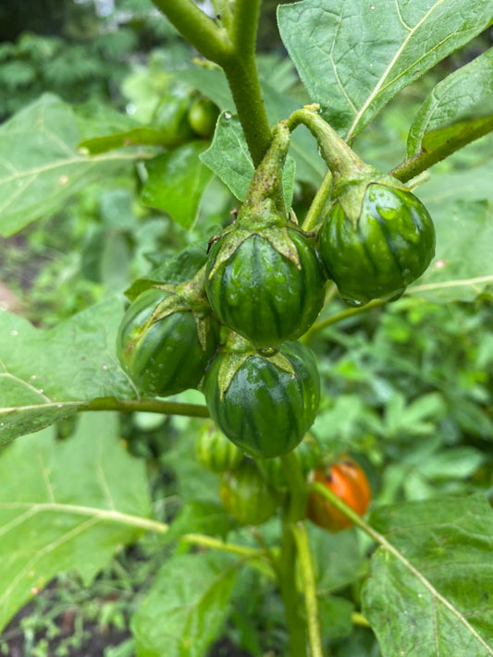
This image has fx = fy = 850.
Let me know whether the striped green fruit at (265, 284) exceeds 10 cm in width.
No.
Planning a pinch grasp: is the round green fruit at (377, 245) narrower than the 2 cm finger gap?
No.
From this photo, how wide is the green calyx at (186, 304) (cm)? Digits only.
3.9
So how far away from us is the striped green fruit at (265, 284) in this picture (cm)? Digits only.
31.8
